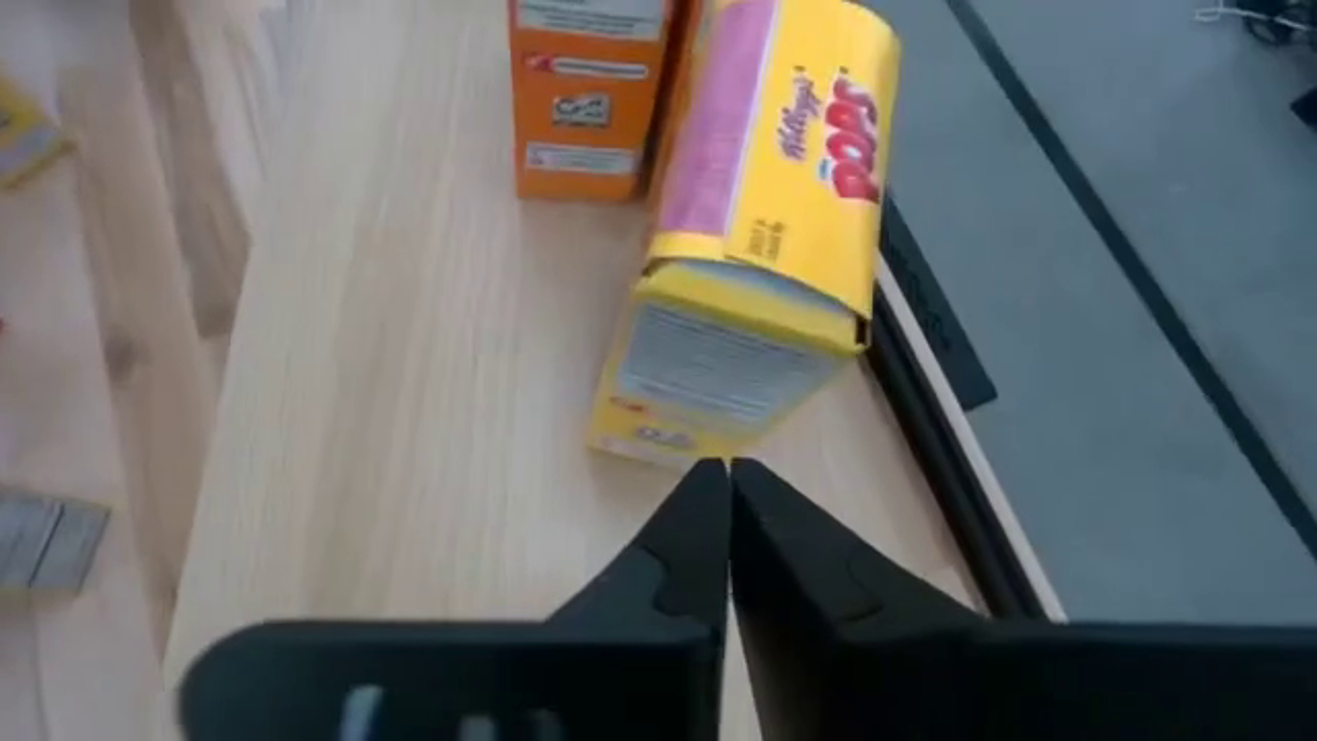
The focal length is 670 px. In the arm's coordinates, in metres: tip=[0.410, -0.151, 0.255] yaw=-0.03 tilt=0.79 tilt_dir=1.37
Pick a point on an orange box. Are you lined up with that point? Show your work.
Orange box: pixel (587, 44)
Where the gripper would land, going straight down: (642, 573)
Gap right in the picture ≈ -0.029 m
Gap up in the picture ≈ 0.122 m
Picture right, in the arm's axes = (cos(yaw), sin(yaw)) = (cos(-0.03), sin(-0.03)) = (1.000, -0.030)
Picture up, in the arm's axes = (-sin(yaw), cos(yaw)) = (0.030, 1.000)
Move = gap right × picture right + gap up × picture up = -0.029 × (1.000, -0.030) + 0.122 × (0.030, 1.000) = (-0.025, 0.123) m
New position = tip + move = (0.410, -0.151) + (-0.025, 0.123) = (0.385, -0.028) m
Distance to move = √((-0.025)² + 0.123²) = 0.126 m
Lined up (within 0.02 m)? 0.126 ≥ 0.02, so no
